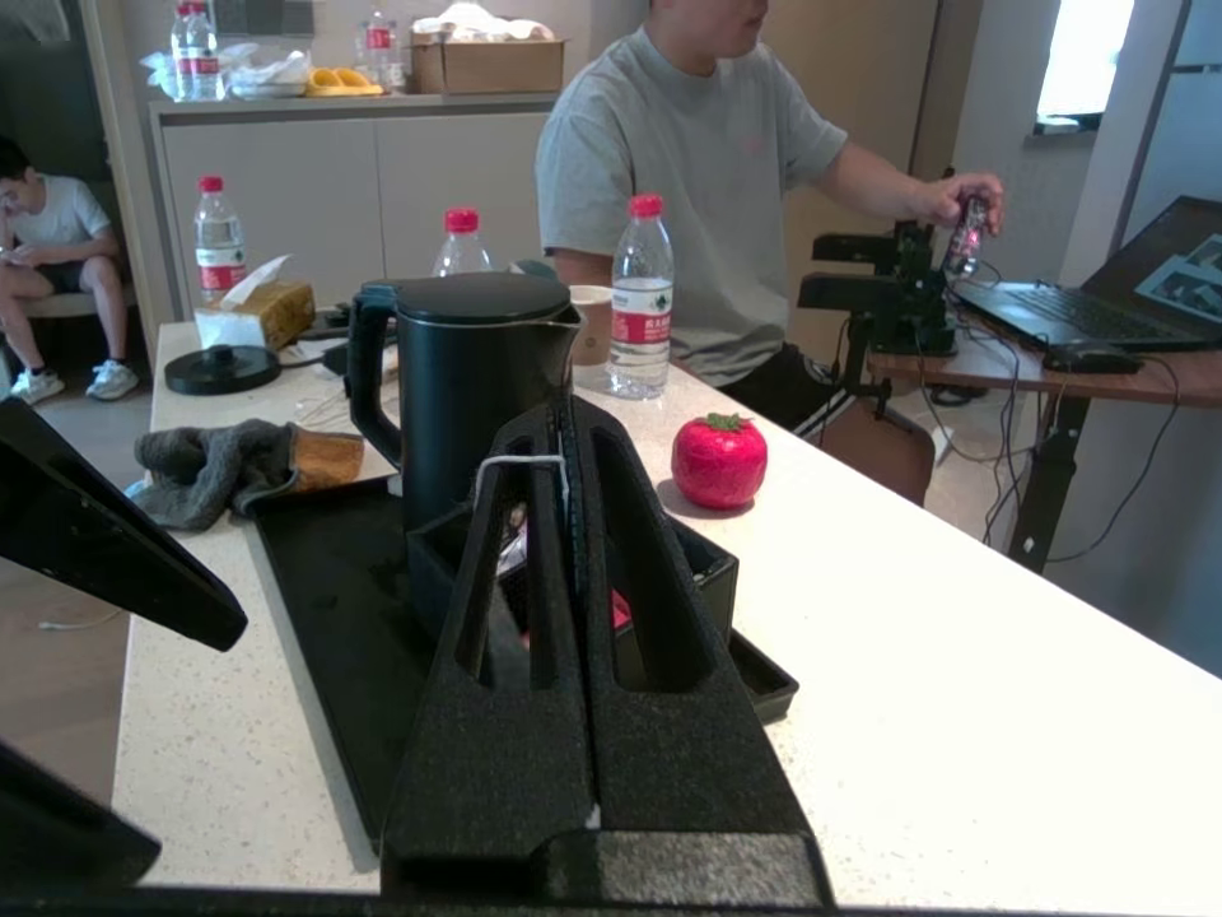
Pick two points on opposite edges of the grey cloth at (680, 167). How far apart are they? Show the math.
Real span ≈ 47.2 cm
Endpoints: (575, 80), (784, 255)
Span in pixels = √((784 − 575)² + (255 − 80)²) = 273 px
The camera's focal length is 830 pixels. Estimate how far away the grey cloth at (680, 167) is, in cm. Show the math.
Depth = focal length × real span ÷ span in pixels = 830 × 47.2 ÷ 273 = 143.5 cm
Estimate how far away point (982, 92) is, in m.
3.035
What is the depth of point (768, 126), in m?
1.371
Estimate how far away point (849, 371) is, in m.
1.305
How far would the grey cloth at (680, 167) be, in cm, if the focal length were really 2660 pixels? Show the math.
Depth = focal length × real span ÷ span in pixels = 2660 × 47.2 ÷ 273 = 459.9 cm
